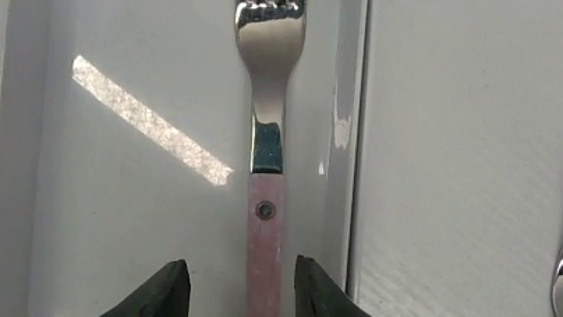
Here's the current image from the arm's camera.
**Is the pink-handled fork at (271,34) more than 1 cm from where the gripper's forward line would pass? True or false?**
True.

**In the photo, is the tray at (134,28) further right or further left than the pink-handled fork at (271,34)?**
left

